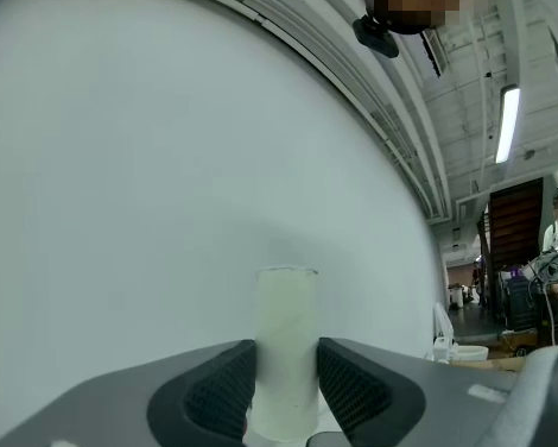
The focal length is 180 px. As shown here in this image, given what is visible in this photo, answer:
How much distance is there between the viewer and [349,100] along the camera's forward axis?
1.336m

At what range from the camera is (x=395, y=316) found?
77.6 centimetres

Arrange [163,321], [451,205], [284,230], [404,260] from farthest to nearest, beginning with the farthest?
1. [451,205]
2. [404,260]
3. [284,230]
4. [163,321]

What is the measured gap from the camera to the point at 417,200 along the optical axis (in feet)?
7.661

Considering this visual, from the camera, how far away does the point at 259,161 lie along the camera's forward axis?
48.8 cm

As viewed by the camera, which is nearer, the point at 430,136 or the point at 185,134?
the point at 185,134

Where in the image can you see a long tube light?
[507,125]

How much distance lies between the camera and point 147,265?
0.248 m

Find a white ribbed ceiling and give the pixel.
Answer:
(431, 79)

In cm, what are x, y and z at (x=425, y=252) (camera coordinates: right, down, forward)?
(190.6, 32.1, 189.3)

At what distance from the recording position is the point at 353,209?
753 millimetres

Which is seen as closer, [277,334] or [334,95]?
[277,334]

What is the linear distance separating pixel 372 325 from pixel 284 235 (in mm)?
528

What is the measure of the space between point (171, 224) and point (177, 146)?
6.82 inches

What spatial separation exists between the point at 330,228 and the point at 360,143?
857 millimetres

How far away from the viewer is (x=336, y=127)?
3.053ft

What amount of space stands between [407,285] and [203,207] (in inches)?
53.12

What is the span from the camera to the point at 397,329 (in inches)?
29.41

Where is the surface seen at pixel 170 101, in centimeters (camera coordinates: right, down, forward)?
(-26.0, -30.1, 36.6)
